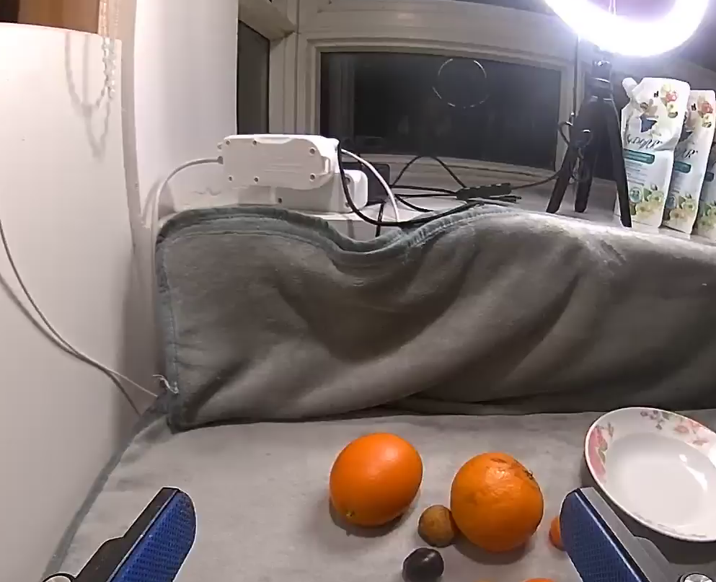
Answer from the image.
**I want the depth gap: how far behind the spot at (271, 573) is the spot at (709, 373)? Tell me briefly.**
I'd say 15.1 cm.

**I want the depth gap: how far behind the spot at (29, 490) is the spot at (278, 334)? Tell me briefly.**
I'd say 18.8 cm.

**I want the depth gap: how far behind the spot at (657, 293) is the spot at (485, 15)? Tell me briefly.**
I'd say 55.6 cm.

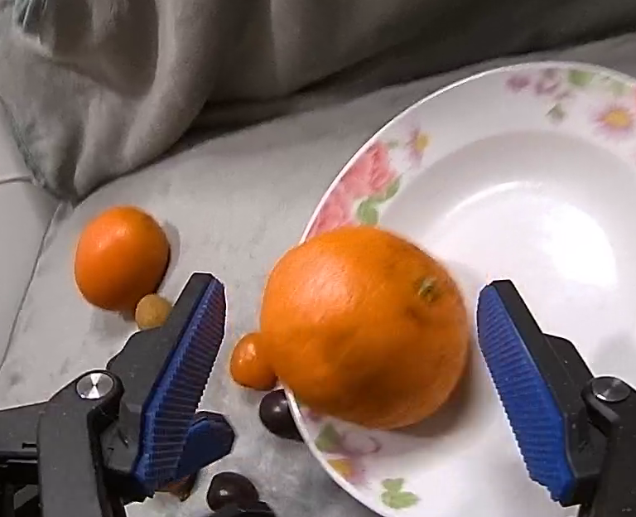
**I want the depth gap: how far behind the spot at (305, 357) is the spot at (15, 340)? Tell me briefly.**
I'd say 32.0 cm.

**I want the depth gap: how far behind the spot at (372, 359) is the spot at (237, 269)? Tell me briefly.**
I'd say 15.2 cm.

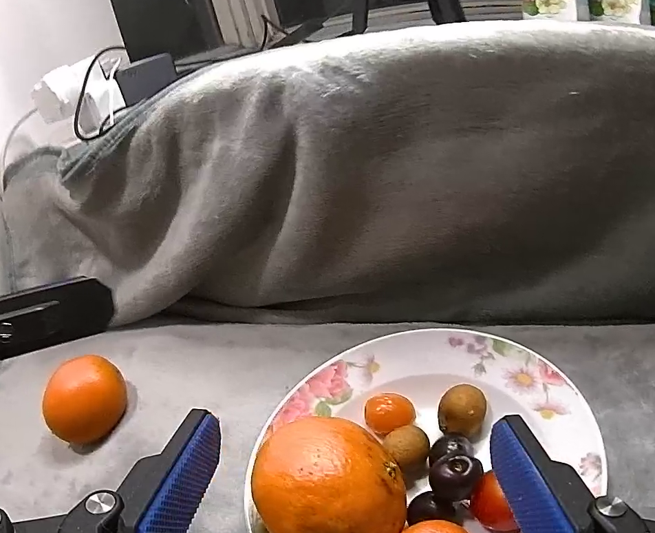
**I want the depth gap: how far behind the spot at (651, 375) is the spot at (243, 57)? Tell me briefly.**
I'd say 6.3 cm.

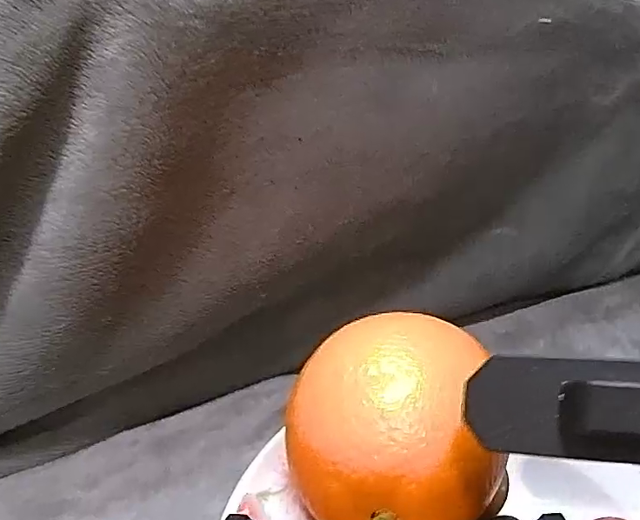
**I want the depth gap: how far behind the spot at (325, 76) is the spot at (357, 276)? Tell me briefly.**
I'd say 5.9 cm.

